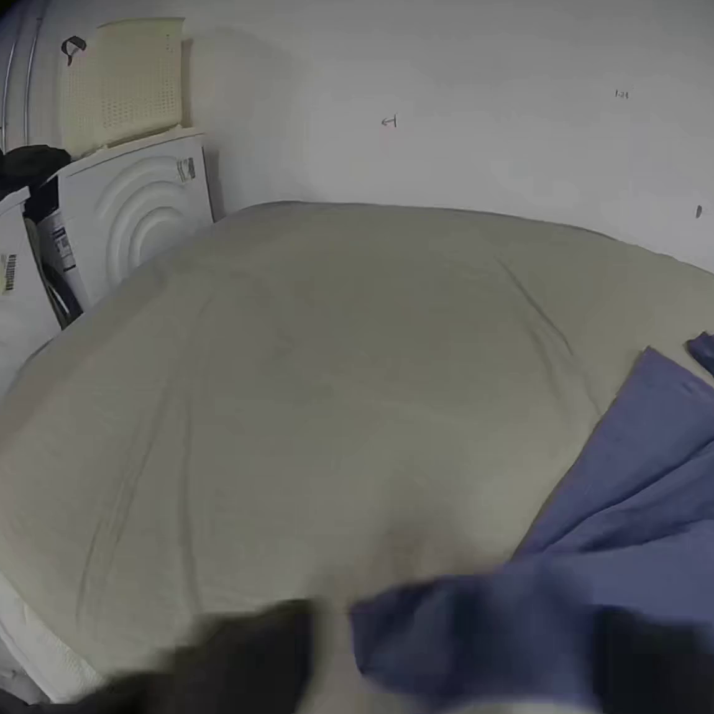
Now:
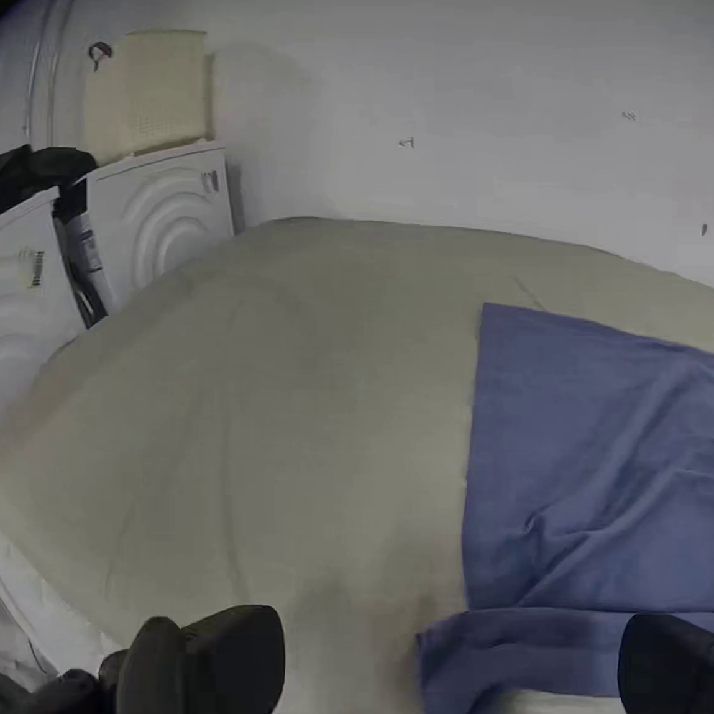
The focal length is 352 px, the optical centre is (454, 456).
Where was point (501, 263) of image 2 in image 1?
[485, 245]
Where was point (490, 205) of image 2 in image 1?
[475, 186]
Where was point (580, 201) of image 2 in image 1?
[569, 180]
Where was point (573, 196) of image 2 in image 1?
[562, 176]
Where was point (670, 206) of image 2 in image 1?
[663, 187]
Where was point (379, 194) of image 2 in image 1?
[360, 176]
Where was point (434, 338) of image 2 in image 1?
[407, 331]
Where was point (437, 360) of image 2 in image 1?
[409, 355]
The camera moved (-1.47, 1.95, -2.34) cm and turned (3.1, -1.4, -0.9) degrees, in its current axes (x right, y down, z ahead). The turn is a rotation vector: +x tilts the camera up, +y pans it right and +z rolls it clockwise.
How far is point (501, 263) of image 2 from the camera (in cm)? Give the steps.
In image 1: (485, 245)
Lens distortion: too large to triangulate
Depth by eye ≈ 61.8 cm
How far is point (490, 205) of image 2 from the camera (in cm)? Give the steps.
In image 1: (475, 186)
Lens distortion: too large to triangulate
Depth by eye ≈ 90.0 cm
